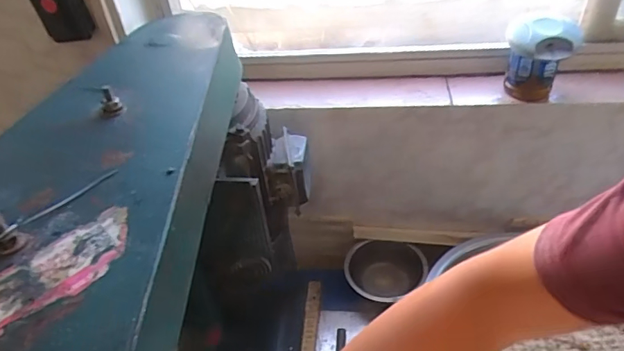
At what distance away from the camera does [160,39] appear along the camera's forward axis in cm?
68.6

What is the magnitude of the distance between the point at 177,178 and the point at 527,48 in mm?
625

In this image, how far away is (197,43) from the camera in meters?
0.68

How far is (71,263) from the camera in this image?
0.39 m

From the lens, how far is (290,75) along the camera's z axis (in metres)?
0.98

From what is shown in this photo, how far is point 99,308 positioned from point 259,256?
1.265 feet

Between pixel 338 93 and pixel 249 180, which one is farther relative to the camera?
pixel 338 93

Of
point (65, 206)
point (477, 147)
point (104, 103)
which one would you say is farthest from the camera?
point (477, 147)

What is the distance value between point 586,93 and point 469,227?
354mm

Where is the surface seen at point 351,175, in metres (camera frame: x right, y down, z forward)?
(0.086, 0.001, 1.026)

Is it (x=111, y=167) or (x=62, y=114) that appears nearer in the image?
(x=111, y=167)

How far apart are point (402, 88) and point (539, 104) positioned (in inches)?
9.91

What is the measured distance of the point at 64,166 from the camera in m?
0.47

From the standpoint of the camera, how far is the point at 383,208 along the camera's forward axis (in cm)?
106.0

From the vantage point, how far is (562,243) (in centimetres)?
31.6

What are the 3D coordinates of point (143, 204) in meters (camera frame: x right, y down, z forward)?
(-0.158, 0.027, 0.438)

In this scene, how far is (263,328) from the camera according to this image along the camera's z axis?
92.4 cm

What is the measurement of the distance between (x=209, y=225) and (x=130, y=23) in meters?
0.52

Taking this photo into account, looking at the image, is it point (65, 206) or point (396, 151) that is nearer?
point (65, 206)

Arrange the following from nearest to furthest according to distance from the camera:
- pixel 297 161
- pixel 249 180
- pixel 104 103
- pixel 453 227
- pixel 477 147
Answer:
1. pixel 104 103
2. pixel 249 180
3. pixel 297 161
4. pixel 477 147
5. pixel 453 227

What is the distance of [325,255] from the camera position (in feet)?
3.68

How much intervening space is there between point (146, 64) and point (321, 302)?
667mm

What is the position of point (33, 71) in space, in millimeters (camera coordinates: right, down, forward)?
(-535, -201, 900)
